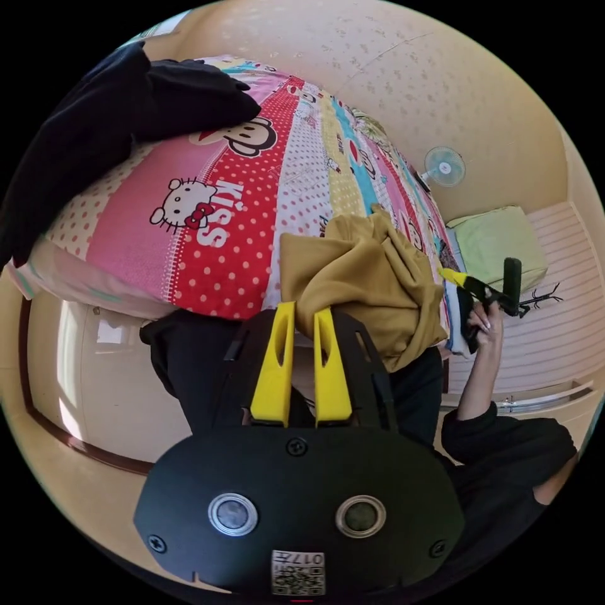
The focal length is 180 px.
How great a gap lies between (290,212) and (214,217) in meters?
0.11

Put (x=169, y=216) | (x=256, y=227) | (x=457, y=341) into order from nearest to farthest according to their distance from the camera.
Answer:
1. (x=169, y=216)
2. (x=256, y=227)
3. (x=457, y=341)

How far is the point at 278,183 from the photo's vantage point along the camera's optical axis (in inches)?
9.57

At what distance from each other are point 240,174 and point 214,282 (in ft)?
0.57

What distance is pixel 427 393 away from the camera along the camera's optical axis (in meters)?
0.41

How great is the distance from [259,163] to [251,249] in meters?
0.18

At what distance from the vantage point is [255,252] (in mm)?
201

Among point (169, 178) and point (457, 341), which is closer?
point (169, 178)

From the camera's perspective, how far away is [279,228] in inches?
8.82

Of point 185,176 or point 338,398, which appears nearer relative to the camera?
point 338,398

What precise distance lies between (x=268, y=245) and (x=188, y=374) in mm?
186

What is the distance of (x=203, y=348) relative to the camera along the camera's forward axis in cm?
18.7

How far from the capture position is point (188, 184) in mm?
163

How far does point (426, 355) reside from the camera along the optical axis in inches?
19.40

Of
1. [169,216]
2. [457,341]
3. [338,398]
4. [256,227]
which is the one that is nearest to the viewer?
[338,398]

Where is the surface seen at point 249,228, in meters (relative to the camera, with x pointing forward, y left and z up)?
(0.201, 0.069, 0.099)

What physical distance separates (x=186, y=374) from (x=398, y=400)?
493 millimetres

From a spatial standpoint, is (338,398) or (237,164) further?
(237,164)

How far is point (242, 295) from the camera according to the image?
0.644 feet

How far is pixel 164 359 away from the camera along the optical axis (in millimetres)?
190

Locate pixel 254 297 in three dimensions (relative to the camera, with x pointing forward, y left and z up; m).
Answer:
(0.203, 0.060, 0.014)

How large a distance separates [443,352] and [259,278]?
83.8 centimetres

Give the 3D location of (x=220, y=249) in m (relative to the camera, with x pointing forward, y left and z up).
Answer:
(0.179, 0.094, 0.066)
